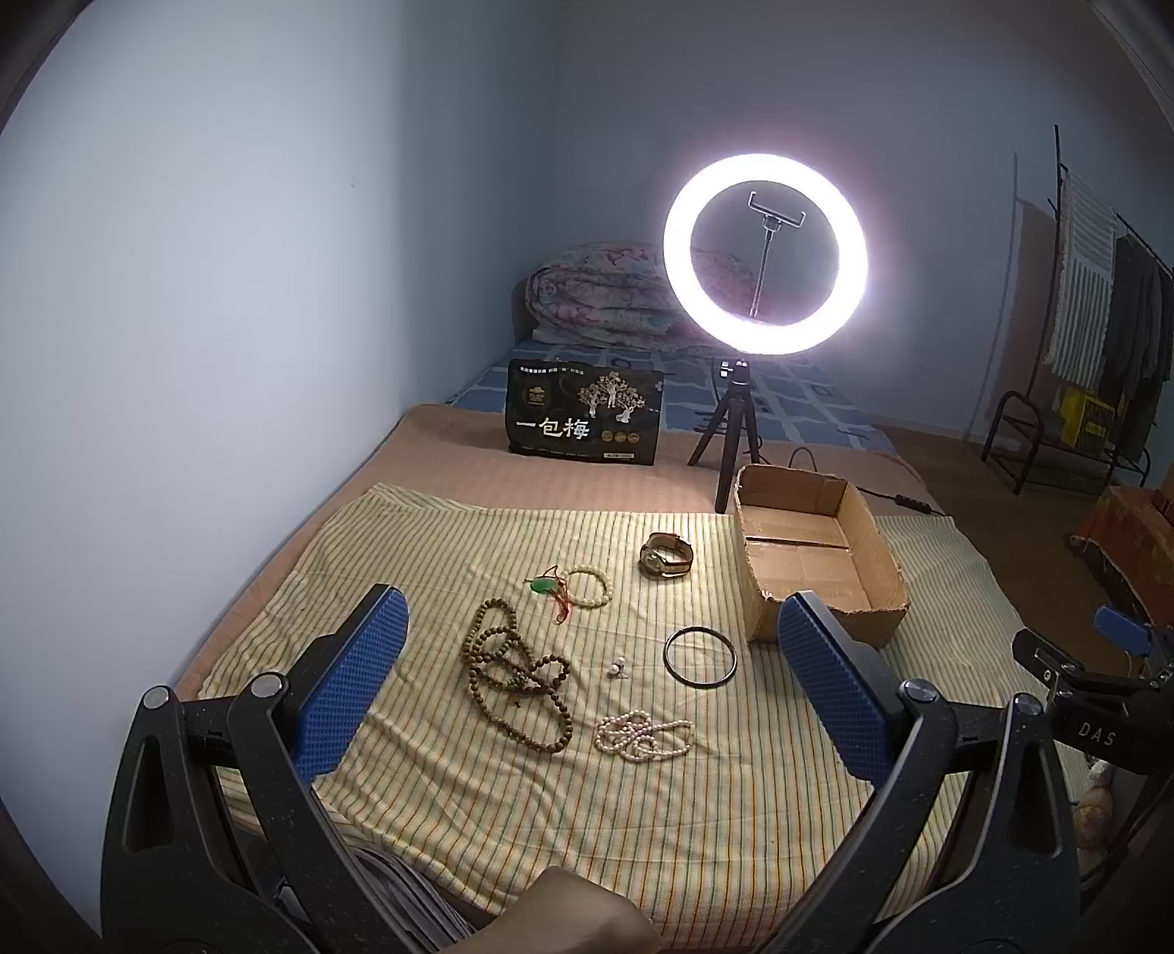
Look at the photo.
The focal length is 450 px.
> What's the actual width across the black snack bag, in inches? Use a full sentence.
To fit around the black snack bag, the fingers should spread 5.7 in.
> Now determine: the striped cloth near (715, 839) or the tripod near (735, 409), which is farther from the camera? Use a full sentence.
Depth comparison of the striped cloth near (715, 839) and the tripod near (735, 409): the farther is the tripod.
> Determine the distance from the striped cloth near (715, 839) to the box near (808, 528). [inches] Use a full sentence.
The segment joining the striped cloth near (715, 839) and the box near (808, 528) has a length of 16.2 in.
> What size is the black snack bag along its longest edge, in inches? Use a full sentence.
Based on the photo, the length of the black snack bag is estimated at 9.0 in.
